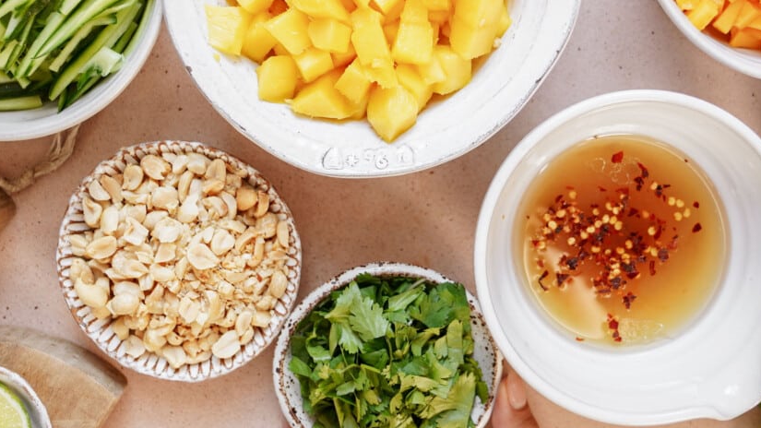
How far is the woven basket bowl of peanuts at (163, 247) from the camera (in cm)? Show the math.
Edge pixels: (55, 257), (300, 257)
Real size ≈ 10.5 cm
Size in pixels = 300 − 55 = 245 px
Focal length ≈ 1060 px
Distance = focal length × real size / size in pixels = 1060 × 10.5 / 245 = 45.4 cm
